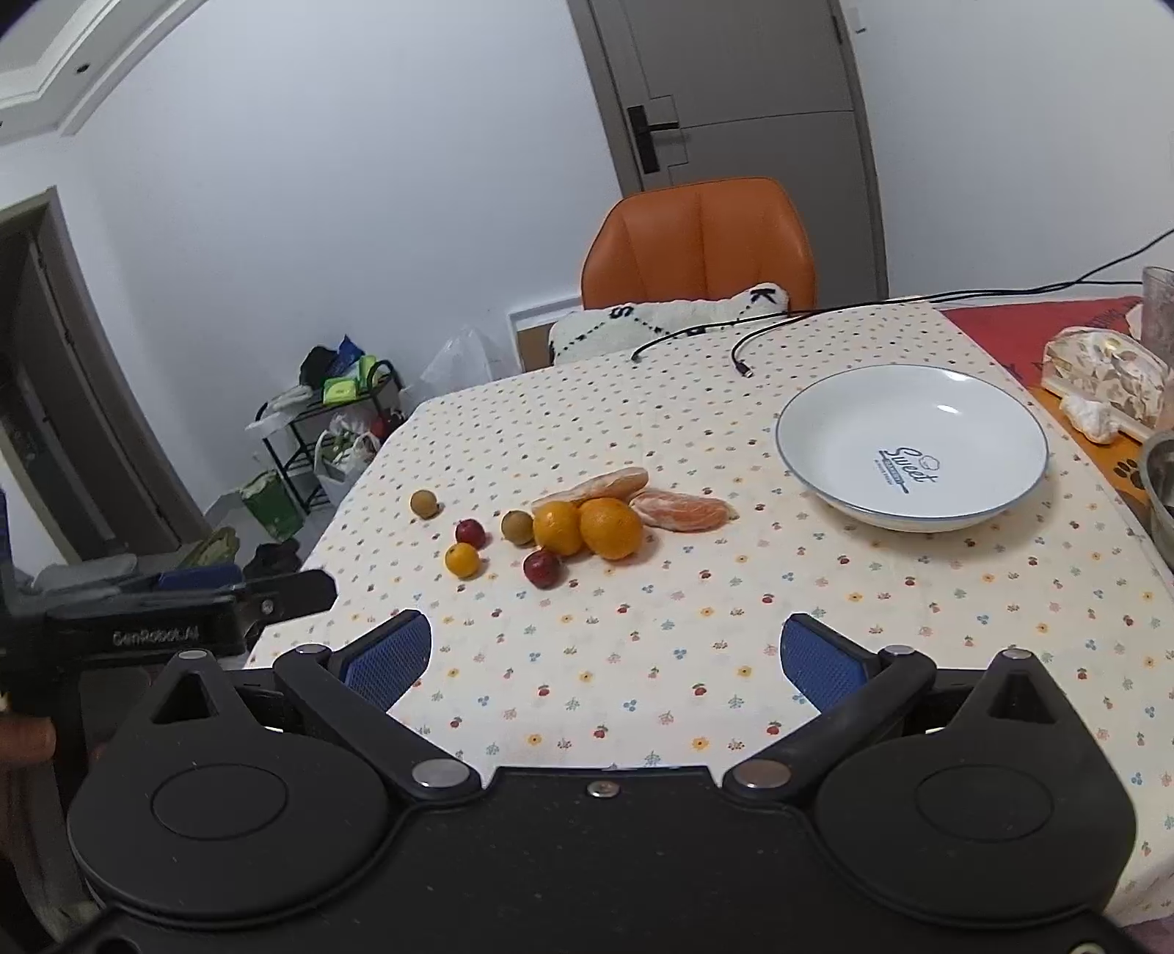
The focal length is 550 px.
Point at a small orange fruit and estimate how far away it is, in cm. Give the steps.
Position in the image: (609, 525)
Edges: (580, 529), (643, 529)
Apparent span = 643 − 580 = 63 px
Actual span ≈ 4.2 cm
Distance = focal length × actual span / apparent span = 550 × 4.2 / 63 = 36.7 cm
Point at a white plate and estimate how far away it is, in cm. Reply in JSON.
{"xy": [919, 448], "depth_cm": 37.4}
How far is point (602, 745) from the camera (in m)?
0.261
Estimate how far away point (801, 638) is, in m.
0.120
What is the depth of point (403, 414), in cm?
203.4
